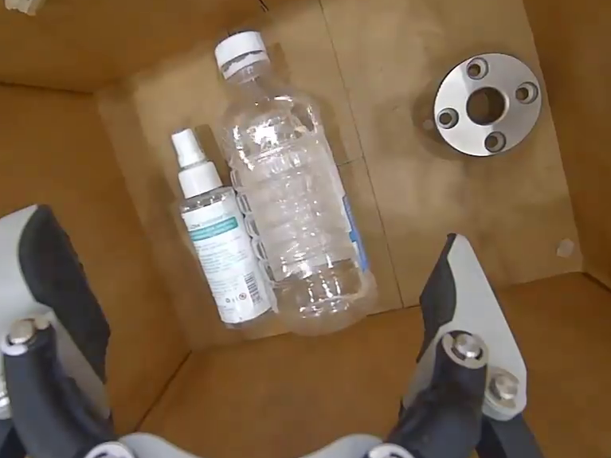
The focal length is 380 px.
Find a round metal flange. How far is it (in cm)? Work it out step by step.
Position in the image: (488, 100)
Opposite edges: (448, 143), (526, 65)
Size in pixels = sqrt((526 - 448)^2 + (143 - 65)^2) = 110 px
True size: about 5.9 cm
Depth = focal length * true size / size in pixels = 380 * 5.9 / 110 = 20.4 cm
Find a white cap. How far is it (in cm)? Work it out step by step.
Position in the image: (244, 48)
Opposite edges: (217, 62), (263, 41)
Size in pixels = sqrt((263 - 217)^2 + (62 - 41)^2) = 51 px
True size: about 2.9 cm
Depth = focal length * true size / size in pixels = 380 * 2.9 / 51 = 21.6 cm
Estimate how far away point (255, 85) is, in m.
0.22
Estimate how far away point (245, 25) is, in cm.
24.8
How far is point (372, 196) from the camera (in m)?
0.25
